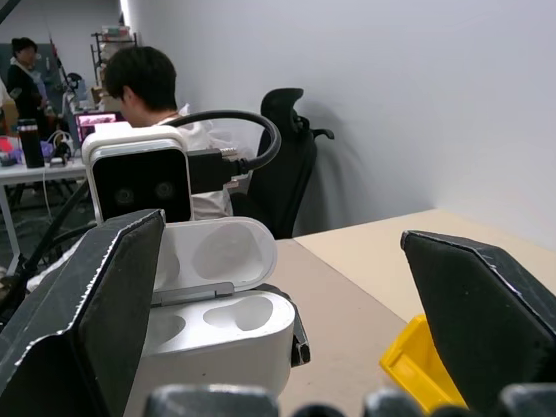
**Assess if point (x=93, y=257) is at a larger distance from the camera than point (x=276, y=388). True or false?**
false

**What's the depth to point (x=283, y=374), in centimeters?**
10.6 cm

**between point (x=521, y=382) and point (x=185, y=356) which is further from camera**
point (x=185, y=356)

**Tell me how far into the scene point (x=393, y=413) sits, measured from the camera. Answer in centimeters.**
4.8 cm

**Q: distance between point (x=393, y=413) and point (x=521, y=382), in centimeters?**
3.0 cm

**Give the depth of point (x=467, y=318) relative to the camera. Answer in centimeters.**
7.8 cm

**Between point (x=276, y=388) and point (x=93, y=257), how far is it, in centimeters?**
6.4 cm

